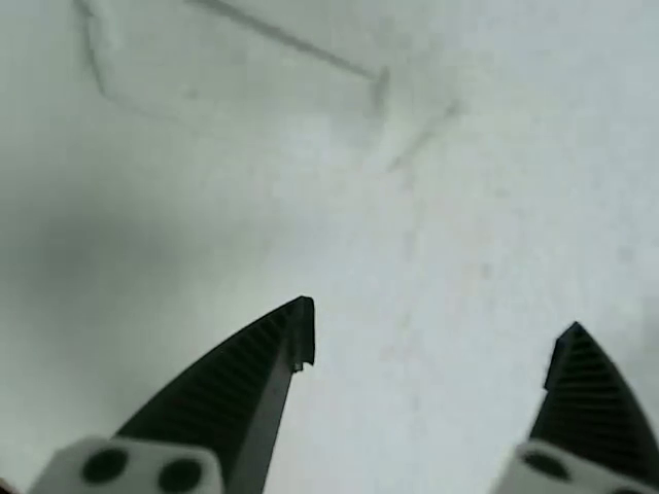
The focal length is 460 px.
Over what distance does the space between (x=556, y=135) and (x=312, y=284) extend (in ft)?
0.381

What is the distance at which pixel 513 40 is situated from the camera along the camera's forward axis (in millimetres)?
178

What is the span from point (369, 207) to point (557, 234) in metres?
0.081

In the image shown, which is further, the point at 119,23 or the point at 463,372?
the point at 463,372

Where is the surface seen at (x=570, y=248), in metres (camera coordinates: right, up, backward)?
(0.098, 0.000, -0.198)

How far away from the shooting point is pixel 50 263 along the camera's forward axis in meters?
0.190

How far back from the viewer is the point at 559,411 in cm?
8.9

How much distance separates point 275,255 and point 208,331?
45 millimetres

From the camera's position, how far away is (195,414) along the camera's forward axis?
0.089 meters

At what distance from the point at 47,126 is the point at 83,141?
0.56 inches

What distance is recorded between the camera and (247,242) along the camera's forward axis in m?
0.191

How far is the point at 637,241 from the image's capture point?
198mm

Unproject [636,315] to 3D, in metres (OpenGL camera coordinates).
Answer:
(0.131, -0.030, -0.206)

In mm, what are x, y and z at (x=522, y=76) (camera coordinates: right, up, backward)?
(71, 66, -181)

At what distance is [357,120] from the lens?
18.2cm

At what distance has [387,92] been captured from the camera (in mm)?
180

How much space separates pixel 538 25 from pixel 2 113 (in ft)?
0.677

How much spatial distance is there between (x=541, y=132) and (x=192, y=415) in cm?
16.6

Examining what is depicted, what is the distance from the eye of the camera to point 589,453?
7.8 cm
